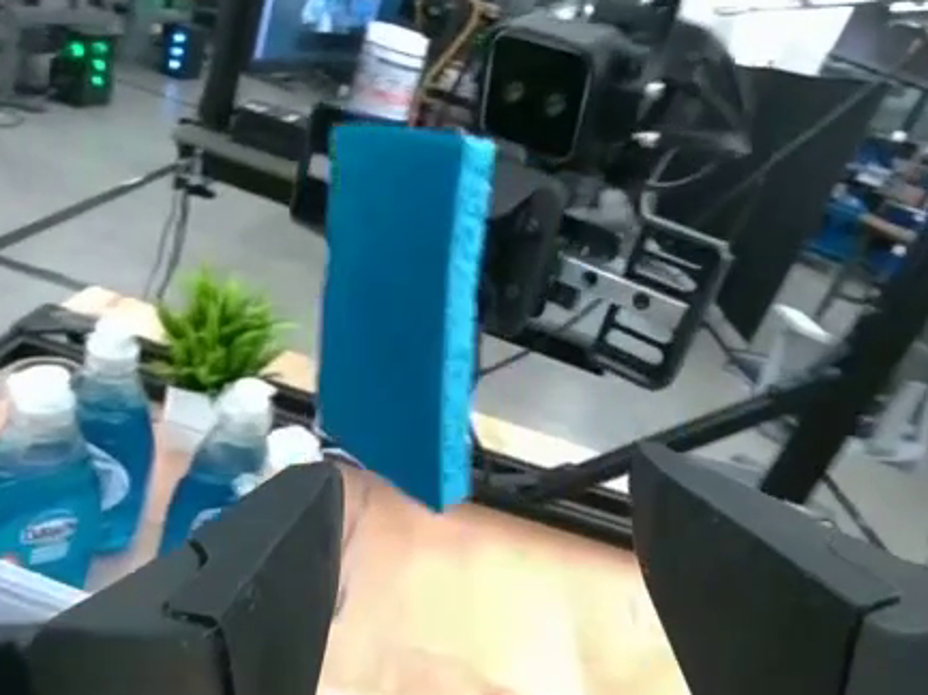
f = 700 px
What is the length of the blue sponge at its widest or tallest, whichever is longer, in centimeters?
Approximately 9.9 centimetres.
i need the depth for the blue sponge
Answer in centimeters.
Approximately 17.7 centimetres.
